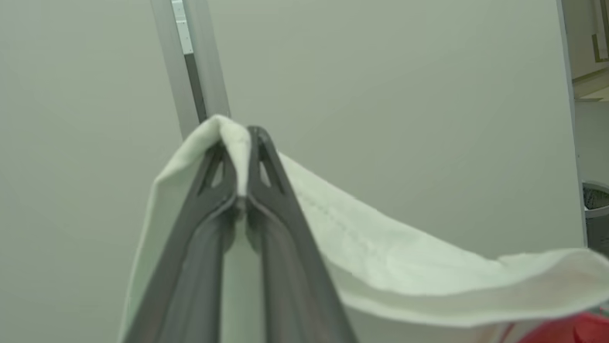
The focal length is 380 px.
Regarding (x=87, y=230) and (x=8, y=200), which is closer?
(x=8, y=200)

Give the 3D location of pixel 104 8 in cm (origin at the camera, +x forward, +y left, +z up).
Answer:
(45.2, 27.0, 22.2)

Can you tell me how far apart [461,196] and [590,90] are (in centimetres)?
390.7

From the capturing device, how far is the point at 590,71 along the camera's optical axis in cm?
411.4

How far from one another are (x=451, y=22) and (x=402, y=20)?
13.8 cm

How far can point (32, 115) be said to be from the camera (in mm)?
424

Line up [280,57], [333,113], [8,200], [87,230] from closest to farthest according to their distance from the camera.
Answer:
[8,200]
[87,230]
[280,57]
[333,113]

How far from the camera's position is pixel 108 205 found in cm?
49.5

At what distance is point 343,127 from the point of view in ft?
2.32

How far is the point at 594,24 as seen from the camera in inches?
155.52

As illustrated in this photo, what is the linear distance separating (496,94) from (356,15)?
1.399 ft

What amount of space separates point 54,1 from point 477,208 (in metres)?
0.92

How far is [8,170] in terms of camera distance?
0.42 meters

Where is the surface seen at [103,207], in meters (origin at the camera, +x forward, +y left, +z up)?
(0.491, 0.275, -0.054)

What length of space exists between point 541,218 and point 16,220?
3.736 ft

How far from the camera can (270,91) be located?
0.61 metres

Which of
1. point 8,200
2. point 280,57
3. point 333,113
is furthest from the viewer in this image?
point 333,113

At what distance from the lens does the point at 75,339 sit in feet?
1.63

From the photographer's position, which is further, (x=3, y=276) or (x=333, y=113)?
(x=333, y=113)

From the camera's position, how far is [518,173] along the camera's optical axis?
1.00 metres

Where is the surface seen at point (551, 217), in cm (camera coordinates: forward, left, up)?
(109.3, -61.6, -11.1)

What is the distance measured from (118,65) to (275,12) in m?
0.27

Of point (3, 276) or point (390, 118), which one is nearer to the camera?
point (3, 276)
